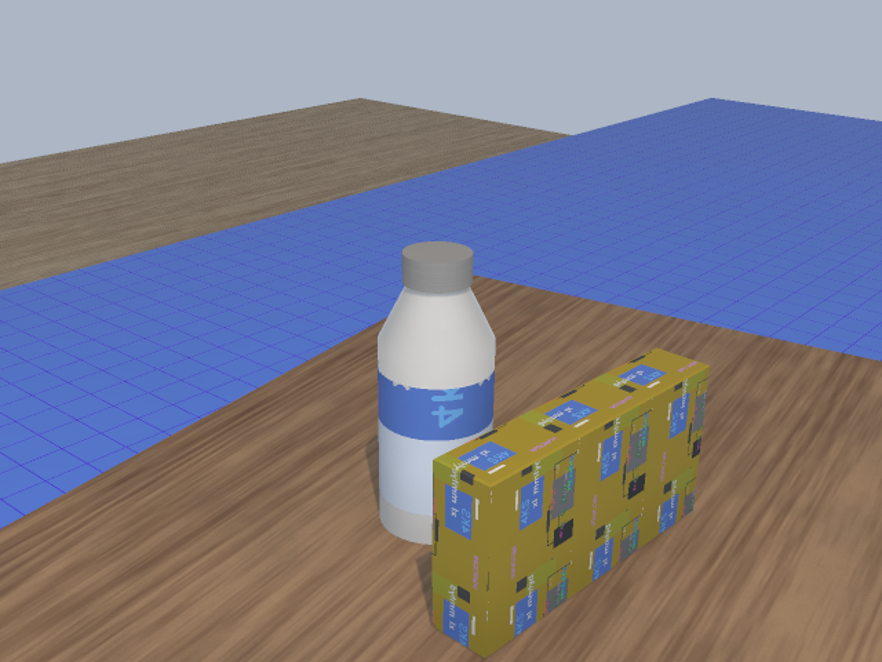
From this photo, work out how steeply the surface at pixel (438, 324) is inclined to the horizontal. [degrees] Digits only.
63
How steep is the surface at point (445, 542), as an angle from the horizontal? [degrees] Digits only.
90
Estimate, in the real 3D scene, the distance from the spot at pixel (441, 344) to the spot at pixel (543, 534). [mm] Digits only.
88
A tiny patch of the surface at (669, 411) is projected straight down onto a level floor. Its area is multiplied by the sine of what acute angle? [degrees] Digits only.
0
